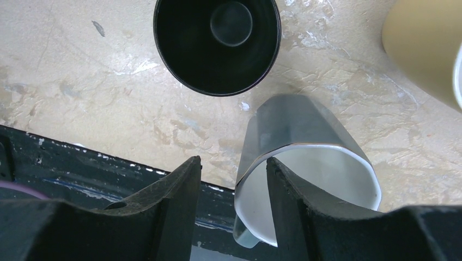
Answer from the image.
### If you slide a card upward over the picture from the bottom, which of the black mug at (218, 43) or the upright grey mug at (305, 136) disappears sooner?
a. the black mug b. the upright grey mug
b

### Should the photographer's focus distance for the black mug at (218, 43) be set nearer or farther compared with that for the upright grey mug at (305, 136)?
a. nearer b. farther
b

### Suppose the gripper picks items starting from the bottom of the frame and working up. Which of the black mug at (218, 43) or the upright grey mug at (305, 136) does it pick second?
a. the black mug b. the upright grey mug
a

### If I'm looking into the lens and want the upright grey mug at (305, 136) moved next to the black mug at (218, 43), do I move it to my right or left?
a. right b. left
a

